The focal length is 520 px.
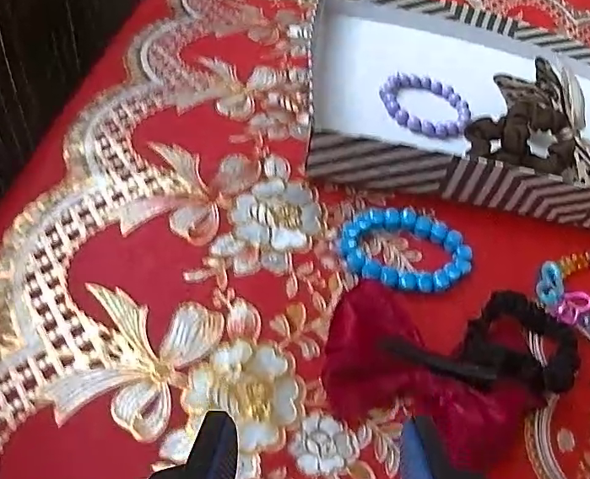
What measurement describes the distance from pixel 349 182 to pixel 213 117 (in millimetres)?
101

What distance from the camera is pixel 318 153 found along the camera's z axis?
0.280 meters

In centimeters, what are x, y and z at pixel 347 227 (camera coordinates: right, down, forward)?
(2.7, -0.7, 27.3)

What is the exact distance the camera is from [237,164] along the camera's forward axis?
30.2 centimetres

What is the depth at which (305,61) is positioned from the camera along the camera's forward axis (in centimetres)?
38.5

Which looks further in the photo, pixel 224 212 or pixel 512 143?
pixel 512 143

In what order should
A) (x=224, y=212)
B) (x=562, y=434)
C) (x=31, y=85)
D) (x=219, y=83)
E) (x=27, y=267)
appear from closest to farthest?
(x=562, y=434), (x=27, y=267), (x=224, y=212), (x=219, y=83), (x=31, y=85)

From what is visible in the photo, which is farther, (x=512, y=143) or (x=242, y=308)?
(x=512, y=143)

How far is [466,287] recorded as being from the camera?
0.264 m

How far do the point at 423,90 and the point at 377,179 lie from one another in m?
0.125

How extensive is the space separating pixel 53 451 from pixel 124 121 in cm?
20.9

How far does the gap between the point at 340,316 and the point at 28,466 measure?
0.153m

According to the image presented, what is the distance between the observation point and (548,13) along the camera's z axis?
1.613 feet

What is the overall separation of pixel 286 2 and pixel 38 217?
0.310 metres

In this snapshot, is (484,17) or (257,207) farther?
(484,17)

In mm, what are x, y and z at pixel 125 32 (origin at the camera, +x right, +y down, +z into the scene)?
(-140, -175, 395)

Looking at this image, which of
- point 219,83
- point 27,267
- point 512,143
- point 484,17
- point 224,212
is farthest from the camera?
point 484,17

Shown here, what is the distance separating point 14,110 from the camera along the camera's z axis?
456 millimetres

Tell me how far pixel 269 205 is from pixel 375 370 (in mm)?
113

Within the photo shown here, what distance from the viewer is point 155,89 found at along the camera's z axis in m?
0.344

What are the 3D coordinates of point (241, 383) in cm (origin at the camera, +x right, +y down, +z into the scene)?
(-2.3, 6.2, 21.8)

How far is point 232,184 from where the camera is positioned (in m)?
0.291

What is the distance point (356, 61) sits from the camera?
389 mm
